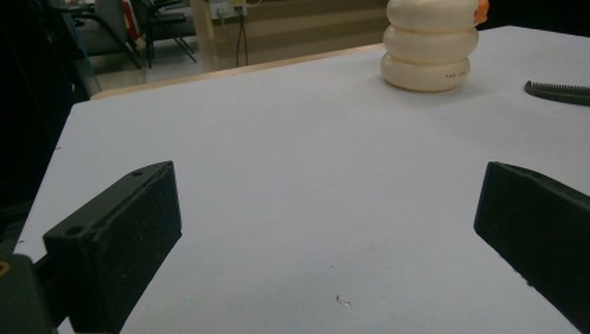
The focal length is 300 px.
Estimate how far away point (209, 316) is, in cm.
14.1
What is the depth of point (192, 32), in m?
3.09
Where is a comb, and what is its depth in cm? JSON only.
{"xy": [564, 93], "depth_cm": 31.5}
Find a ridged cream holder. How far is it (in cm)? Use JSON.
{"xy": [430, 36], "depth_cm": 31.6}
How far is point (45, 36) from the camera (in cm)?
104.6
